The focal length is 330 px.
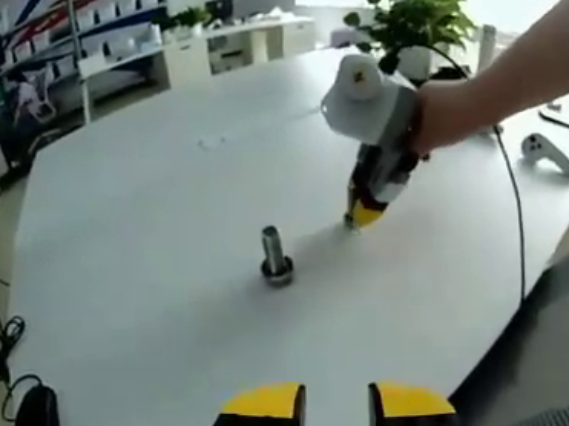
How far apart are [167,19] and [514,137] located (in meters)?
3.485

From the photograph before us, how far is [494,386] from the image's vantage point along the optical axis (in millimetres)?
214

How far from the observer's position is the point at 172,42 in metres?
2.823

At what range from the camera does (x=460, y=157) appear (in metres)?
0.513

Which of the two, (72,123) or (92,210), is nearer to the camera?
(92,210)

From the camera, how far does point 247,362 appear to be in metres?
0.270

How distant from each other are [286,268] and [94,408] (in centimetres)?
25.2

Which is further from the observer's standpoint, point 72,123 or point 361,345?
point 72,123

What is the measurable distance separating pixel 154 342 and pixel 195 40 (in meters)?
2.963

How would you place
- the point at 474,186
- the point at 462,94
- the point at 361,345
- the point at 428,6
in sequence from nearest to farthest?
the point at 462,94 < the point at 361,345 < the point at 474,186 < the point at 428,6

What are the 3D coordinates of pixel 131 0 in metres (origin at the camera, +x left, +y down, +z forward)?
(2.494, -3.282, 3.836)

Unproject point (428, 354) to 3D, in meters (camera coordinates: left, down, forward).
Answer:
(-0.127, 0.127, 0.251)

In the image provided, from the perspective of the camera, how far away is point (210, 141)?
0.640 meters

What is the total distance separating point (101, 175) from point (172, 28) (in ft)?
10.052

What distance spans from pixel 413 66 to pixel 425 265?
33.11 inches

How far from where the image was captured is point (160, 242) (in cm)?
41.3

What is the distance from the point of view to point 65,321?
1.062ft

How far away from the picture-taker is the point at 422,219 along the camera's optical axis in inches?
15.43

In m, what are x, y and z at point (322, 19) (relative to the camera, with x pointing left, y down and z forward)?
(-0.388, -2.449, 3.557)

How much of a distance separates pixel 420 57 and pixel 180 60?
2.385 metres

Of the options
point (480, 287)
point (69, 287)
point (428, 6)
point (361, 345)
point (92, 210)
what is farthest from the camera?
point (428, 6)

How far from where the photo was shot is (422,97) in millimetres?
261
